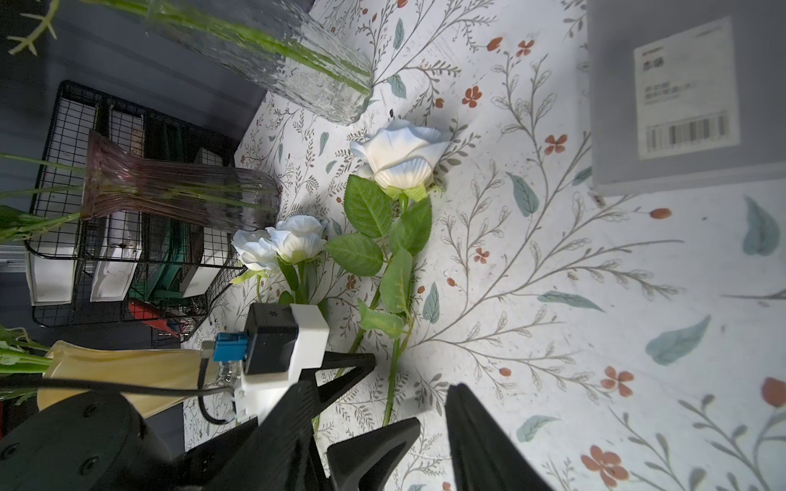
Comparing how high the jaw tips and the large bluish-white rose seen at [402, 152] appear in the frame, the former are lower.
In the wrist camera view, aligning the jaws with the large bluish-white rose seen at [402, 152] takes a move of 1 cm right and 5 cm up.
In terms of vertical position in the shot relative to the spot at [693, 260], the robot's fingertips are further down.
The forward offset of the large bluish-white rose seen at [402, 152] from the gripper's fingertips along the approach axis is 16 cm.
